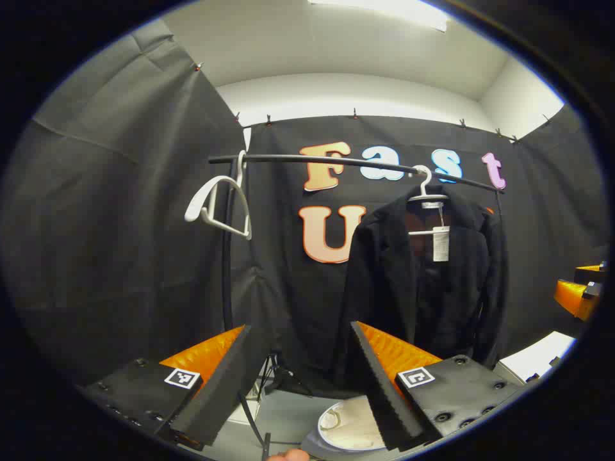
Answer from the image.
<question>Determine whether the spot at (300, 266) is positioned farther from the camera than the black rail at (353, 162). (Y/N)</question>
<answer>Y</answer>
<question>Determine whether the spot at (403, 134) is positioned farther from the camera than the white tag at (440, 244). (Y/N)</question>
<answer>Y</answer>
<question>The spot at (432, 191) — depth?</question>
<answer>16.7in</answer>
